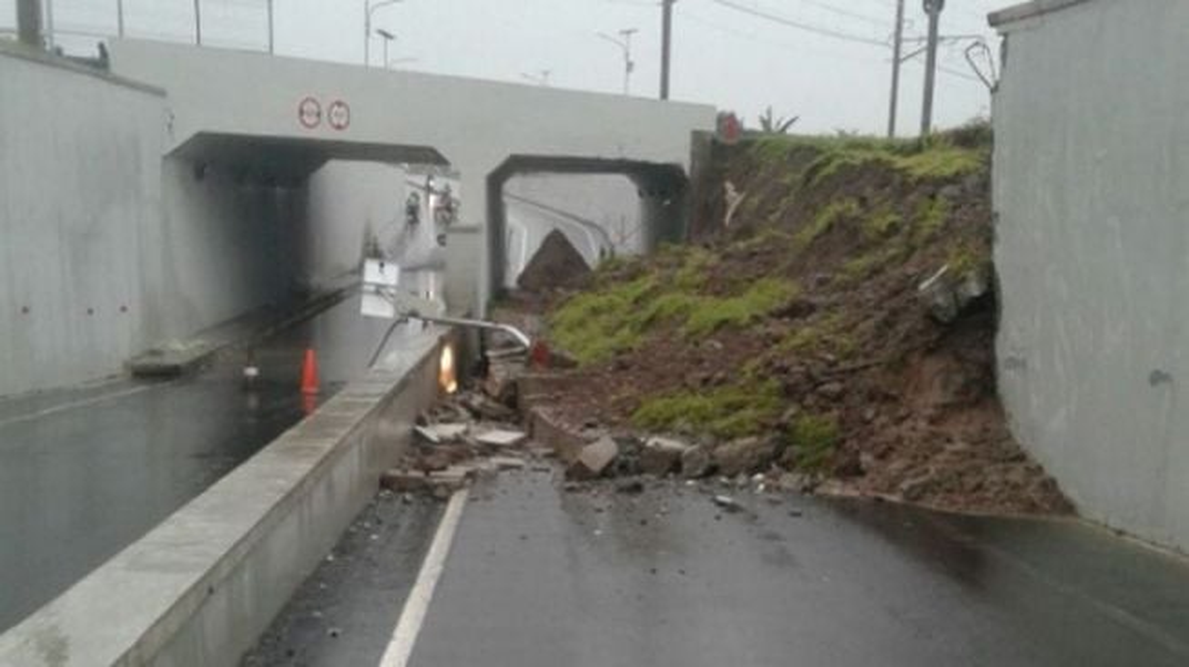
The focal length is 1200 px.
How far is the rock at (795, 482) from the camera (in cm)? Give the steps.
Edge pixels: (776, 480), (814, 484)
Physical span ≈ 35.7 cm
Apparent span = sqrt((814 - 776)^2 + (484 - 480)^2) = 38 px
Distance from the camera = focal length * physical span / apparent span = 1200 * 35.7 / 38 = 1127.4 cm
